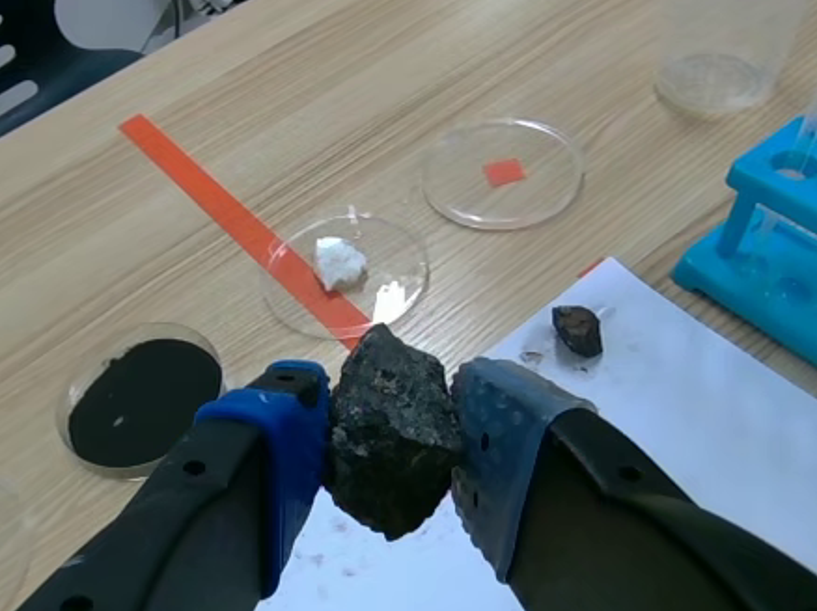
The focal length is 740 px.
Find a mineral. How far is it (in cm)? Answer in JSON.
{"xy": [390, 408], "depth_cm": 14.1}
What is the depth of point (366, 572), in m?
0.310
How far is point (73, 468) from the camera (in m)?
0.365
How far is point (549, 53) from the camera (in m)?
0.487
